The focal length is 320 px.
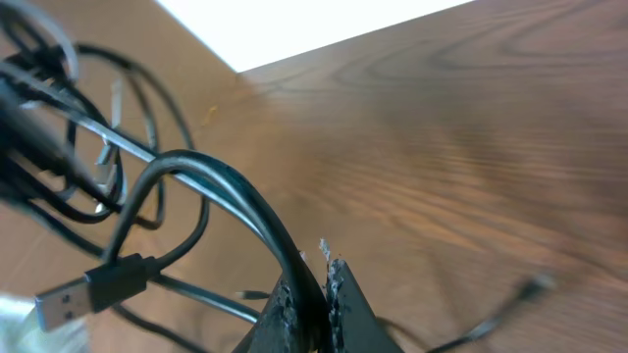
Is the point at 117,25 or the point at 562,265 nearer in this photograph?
the point at 562,265

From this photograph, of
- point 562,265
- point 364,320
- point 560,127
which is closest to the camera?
point 364,320

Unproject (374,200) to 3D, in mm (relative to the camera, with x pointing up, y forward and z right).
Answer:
(-30, 377, 75)

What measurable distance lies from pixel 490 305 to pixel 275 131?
47.9 cm

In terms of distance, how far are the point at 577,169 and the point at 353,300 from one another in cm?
27.9

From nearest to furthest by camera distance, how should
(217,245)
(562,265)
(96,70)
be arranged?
(562,265) → (217,245) → (96,70)

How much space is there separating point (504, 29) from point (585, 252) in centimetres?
28.1

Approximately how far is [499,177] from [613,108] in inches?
3.94

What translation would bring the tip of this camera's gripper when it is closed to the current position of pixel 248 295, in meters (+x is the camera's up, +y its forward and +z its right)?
(-0.131, 0.340, -0.085)

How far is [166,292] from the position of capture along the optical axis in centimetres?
58.7

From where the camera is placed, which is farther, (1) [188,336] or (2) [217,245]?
(2) [217,245]

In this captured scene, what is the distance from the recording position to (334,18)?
60.8 cm

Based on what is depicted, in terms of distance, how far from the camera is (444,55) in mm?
426

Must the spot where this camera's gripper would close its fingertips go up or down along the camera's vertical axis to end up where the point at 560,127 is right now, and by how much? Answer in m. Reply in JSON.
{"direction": "up", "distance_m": 0.076}

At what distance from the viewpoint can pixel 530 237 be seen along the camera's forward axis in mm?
252

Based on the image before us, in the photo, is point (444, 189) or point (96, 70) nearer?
point (444, 189)

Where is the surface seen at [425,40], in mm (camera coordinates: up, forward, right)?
(200, 472, 170)

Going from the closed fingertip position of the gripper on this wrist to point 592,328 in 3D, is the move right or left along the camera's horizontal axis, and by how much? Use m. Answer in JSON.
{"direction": "right", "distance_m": 0.181}

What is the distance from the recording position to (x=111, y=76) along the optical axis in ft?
2.64

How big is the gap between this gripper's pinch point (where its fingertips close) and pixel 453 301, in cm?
21.9

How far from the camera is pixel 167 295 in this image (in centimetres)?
58.0

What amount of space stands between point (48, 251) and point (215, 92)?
597 mm

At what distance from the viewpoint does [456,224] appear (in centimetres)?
29.7

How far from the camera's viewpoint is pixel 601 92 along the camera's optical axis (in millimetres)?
274

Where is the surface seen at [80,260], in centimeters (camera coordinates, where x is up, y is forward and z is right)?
(-22.1, 81.4, -59.4)

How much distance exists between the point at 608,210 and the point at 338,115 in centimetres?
36.0

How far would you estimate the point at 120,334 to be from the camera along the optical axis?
62.4 cm
